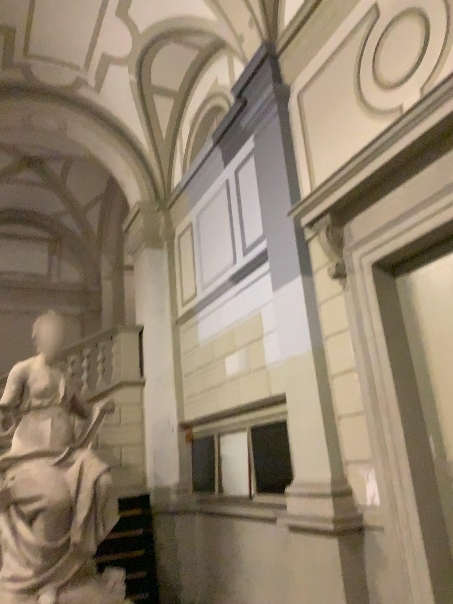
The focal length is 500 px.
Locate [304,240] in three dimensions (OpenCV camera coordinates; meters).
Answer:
(0.77, -0.54, 4.95)

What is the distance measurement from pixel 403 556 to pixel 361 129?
339cm

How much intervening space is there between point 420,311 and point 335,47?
273 centimetres

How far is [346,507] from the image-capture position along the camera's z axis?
417 centimetres

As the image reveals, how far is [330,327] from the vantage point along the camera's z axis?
458 cm

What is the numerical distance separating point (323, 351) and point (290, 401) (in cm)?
59

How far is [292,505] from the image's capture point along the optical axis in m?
4.50

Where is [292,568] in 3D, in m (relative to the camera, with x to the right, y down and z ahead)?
(0.61, 2.47, 4.57)

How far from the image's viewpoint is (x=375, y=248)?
416 cm

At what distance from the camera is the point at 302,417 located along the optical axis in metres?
4.68

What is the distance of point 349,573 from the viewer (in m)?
4.02

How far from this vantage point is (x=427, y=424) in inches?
151

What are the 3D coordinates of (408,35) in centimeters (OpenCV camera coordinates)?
(144, -205, 397)

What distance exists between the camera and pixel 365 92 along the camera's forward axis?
4324 millimetres

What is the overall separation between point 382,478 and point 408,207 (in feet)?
6.87

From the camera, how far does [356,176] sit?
410 cm
